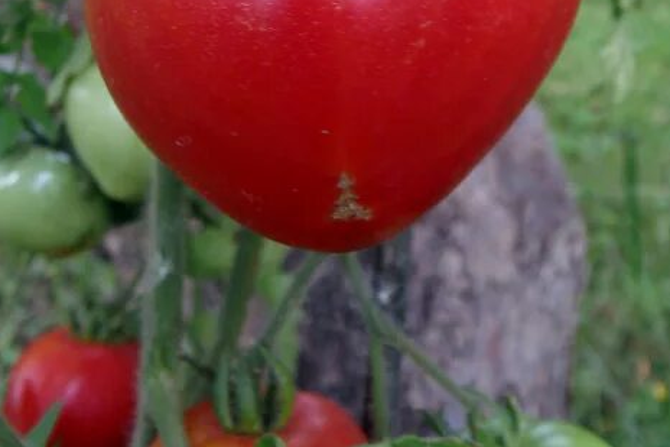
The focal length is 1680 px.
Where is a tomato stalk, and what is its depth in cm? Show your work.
Pixel: (228, 337)
Endpoints: (233, 430), (243, 227)
Size in pixels = √((243 − 233)² + (430 − 227)²) = 203 px
Real size ≈ 5.0 cm
Depth = focal length × real size / size in pixels = 1680 × 5.0 / 203 = 41.4 cm
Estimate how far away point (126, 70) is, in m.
0.299
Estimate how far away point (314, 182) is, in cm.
29.2
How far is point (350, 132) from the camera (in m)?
0.286
